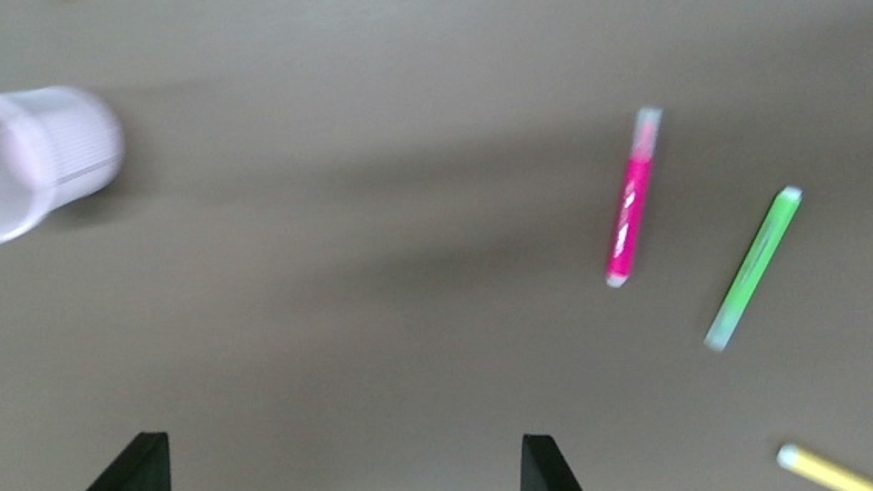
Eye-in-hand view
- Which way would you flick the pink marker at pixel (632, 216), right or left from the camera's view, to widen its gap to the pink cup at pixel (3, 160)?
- Right.
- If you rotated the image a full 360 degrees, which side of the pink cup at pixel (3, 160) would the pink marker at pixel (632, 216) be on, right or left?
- Right.
